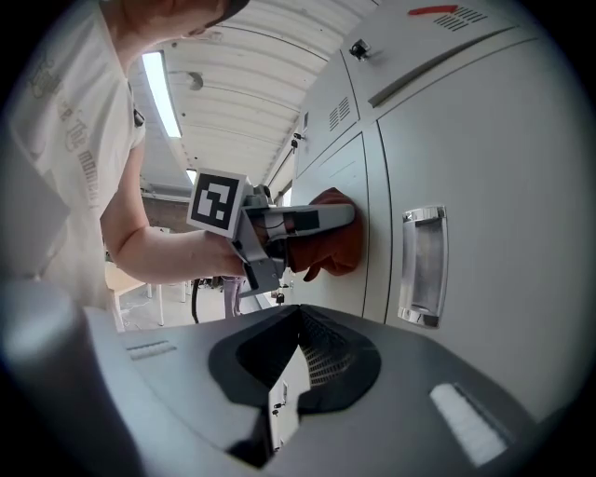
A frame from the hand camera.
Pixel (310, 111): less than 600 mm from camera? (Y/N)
Y.
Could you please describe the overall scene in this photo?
A person in a light printed T-shirt stands in an indoor room beside a wall of pale grey cabinets, with a hand-held device bearing a black-and-white square marker near their arm. A reddish-brown item is held against the cabinet front, and the jaws of a gripper fill the bottom of the view. Bright strip lights hang from the pale ceiling.
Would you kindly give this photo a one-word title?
Cabinets
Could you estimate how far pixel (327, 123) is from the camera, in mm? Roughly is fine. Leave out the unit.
266
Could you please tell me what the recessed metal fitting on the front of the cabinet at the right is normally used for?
It is normally used as a handle for pulling the cabinet open.
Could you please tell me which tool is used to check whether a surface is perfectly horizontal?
A spirit level
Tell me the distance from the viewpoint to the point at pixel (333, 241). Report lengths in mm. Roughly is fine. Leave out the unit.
160
